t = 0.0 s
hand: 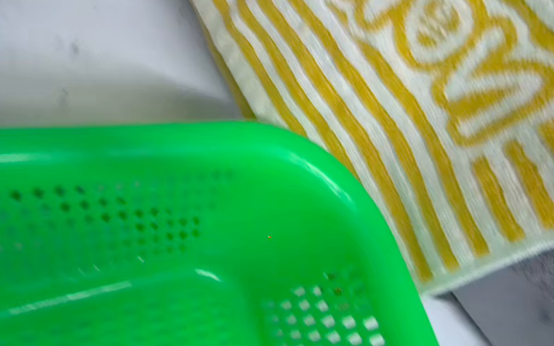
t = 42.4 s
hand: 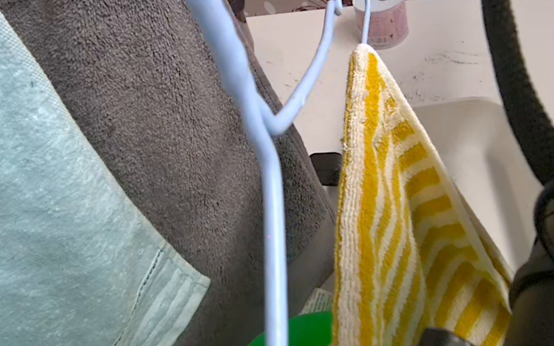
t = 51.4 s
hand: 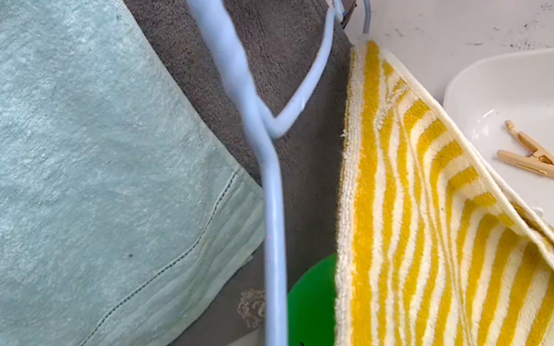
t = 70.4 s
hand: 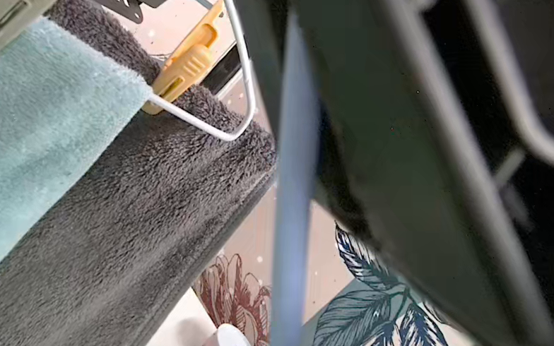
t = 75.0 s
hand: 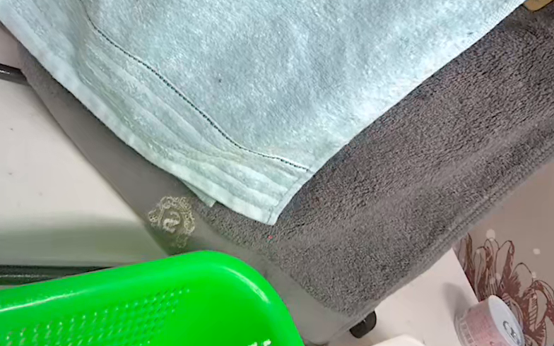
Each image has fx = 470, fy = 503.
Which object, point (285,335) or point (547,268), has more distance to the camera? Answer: Point (547,268)
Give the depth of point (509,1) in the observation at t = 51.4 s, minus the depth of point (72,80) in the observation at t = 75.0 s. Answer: 25.5 cm
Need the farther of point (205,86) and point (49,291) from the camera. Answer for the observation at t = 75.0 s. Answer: Point (205,86)
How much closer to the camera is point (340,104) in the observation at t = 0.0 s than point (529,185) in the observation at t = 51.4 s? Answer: 21.1 cm
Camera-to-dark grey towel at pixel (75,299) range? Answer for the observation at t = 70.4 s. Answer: Roughly 29.2 cm
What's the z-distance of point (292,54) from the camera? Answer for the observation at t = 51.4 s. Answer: Roughly 34.7 cm
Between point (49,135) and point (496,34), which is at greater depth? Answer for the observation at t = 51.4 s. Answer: Point (496,34)
